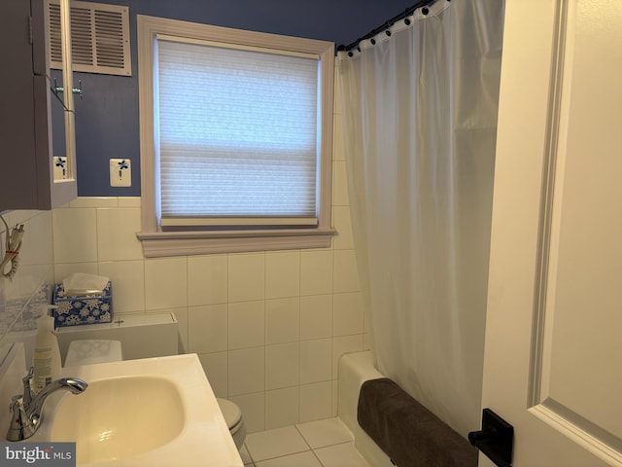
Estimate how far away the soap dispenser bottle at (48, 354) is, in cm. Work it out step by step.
Endpoints: (45, 304), (43, 388)
Physical span ≈ 21.5 cm
Span in pixels = √((45 − 43)² + (388 − 304)²) = 84 px
Focal length ≈ 460 px
Depth = focal length × physical span ÷ span in pixels = 460 × 21.5 ÷ 84 = 117.7 cm
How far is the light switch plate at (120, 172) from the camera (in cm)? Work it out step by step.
Endpoints: (120, 158), (120, 187)
Physical span ≈ 13.4 cm
Span in pixels = 187 − 158 = 29 px
Depth = focal length × physical span ÷ span in pixels = 460 × 13.4 ÷ 29 = 212.6 cm
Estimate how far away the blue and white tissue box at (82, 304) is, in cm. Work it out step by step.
Endpoints: (51, 302), (112, 302)
Physical span ≈ 26.5 cm
Span in pixels = 112 − 51 = 61 px
Depth = focal length × physical span ÷ span in pixels = 460 × 26.5 ÷ 61 = 199.8 cm
